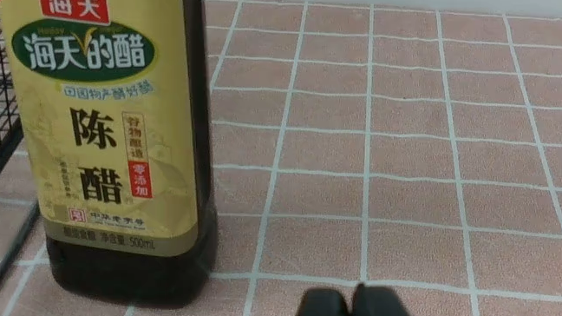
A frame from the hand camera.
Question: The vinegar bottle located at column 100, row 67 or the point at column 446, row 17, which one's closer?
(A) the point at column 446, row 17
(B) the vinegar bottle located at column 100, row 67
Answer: (B)

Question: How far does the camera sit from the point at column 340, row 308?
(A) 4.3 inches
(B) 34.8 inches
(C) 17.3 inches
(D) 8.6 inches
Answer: (A)

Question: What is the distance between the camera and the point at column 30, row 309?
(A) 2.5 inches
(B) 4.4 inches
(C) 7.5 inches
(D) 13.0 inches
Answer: (D)

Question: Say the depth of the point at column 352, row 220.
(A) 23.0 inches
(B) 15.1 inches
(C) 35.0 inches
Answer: (B)

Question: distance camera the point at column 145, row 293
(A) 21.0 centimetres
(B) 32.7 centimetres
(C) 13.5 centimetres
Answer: (B)

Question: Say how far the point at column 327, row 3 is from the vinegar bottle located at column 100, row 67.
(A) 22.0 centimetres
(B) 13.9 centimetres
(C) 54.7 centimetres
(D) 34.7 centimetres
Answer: (D)

